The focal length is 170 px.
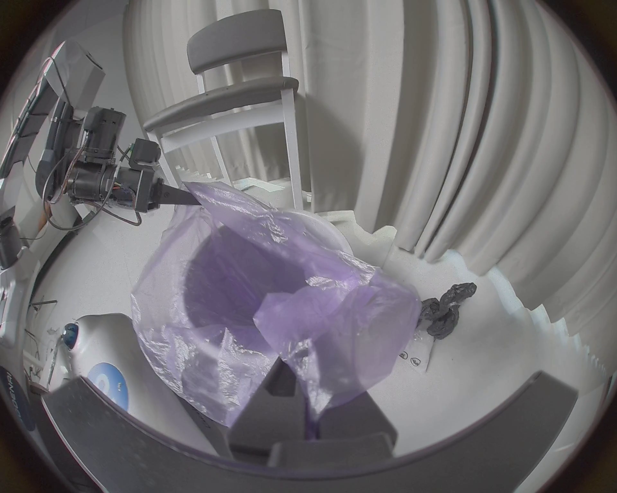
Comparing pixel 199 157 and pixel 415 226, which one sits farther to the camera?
pixel 199 157

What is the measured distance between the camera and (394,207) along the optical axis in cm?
47.8

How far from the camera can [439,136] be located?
9.37 inches

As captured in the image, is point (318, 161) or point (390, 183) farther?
point (318, 161)

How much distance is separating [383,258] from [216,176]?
1102 millimetres

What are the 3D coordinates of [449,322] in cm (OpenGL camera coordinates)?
(22.6, -12.1, -20.3)

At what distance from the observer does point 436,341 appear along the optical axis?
307 millimetres

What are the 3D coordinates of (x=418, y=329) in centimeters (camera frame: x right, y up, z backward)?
(21.3, -15.9, -26.6)

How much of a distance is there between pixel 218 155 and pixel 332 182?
1.782 ft

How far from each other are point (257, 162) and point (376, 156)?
0.61 meters

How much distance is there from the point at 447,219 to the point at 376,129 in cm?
28.0

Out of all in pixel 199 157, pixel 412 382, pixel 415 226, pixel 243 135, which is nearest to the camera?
pixel 412 382

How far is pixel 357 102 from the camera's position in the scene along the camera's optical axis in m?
0.34

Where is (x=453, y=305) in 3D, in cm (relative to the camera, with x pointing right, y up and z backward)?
(23.6, -9.5, -20.8)

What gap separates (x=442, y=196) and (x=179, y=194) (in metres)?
0.50

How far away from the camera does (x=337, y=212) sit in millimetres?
629

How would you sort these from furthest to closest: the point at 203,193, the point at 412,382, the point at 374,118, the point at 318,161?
the point at 318,161 > the point at 374,118 > the point at 412,382 > the point at 203,193

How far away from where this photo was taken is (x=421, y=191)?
33.8 centimetres

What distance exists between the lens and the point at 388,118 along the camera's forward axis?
28.6cm

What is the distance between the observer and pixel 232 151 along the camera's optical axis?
2.480 ft

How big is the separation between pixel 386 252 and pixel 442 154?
317mm

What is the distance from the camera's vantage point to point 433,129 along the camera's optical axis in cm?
24.3

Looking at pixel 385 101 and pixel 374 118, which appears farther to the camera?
pixel 374 118
